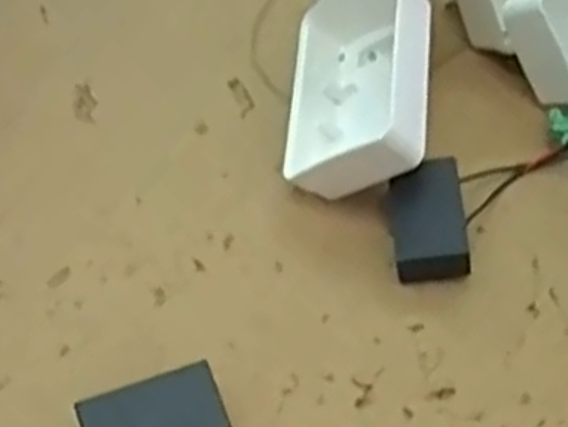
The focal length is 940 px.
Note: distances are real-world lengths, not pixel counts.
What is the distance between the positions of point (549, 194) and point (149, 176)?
0.553 feet

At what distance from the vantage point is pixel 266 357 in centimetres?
34.8

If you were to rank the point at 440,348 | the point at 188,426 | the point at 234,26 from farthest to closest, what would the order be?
the point at 234,26 → the point at 440,348 → the point at 188,426

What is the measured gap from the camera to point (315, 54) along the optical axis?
0.416 meters

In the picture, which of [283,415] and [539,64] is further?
[539,64]

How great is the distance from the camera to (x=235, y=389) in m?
0.340

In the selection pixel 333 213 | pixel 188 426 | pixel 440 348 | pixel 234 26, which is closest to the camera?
pixel 188 426

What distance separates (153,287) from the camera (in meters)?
0.367

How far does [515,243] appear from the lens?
37.8 centimetres

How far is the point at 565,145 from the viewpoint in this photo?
40.2 centimetres

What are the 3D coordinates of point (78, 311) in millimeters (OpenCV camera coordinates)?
(-79, 38, 359)

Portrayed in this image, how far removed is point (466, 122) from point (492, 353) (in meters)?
0.116

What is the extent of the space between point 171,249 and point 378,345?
9.2 cm

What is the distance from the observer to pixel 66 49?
1.479 feet

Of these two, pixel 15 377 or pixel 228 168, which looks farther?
pixel 228 168

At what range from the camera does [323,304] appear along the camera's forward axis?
361 millimetres

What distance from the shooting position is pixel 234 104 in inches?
16.69

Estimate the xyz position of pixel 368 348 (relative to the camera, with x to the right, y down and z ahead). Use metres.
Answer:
(0.032, 0.051, 0.349)

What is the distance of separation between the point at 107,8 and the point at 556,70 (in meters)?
0.216

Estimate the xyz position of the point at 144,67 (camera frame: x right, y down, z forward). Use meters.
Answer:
(-0.064, -0.067, 0.443)

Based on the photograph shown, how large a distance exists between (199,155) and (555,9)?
0.179 metres

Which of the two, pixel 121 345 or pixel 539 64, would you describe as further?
pixel 539 64

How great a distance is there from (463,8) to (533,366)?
0.188 meters
